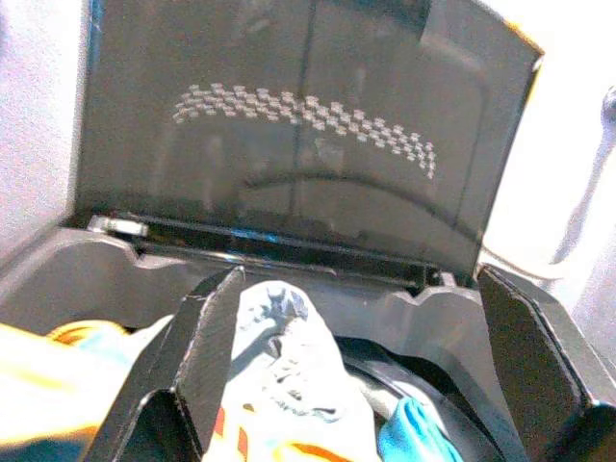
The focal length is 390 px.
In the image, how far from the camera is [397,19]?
0.36 m

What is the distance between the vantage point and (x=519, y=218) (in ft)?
2.15

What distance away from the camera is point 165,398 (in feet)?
0.22

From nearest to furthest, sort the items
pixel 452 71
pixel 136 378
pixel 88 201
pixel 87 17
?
pixel 136 378 < pixel 87 17 < pixel 88 201 < pixel 452 71

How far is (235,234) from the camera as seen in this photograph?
376 millimetres

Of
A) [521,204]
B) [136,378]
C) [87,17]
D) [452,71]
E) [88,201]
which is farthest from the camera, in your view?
[521,204]

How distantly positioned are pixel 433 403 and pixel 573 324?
39.5 cm

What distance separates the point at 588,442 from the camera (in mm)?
67

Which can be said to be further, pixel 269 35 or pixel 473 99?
pixel 473 99

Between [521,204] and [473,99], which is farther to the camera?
[521,204]

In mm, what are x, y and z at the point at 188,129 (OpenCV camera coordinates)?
(-111, -90, 355)

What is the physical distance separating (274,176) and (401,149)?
135 millimetres

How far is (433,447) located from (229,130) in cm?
33.2

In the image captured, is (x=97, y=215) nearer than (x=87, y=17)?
No

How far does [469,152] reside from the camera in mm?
419

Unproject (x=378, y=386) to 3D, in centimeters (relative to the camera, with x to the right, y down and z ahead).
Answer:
(7.6, 17.6, 43.6)

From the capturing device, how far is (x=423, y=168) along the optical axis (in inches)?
16.44

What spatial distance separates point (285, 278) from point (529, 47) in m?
0.34

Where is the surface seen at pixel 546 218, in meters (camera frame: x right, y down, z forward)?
(0.405, -0.017, 0.669)

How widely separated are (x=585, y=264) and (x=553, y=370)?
806 millimetres

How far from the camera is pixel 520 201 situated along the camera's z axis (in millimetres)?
647

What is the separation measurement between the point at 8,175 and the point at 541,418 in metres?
0.57

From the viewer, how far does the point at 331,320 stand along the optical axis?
16.16 inches
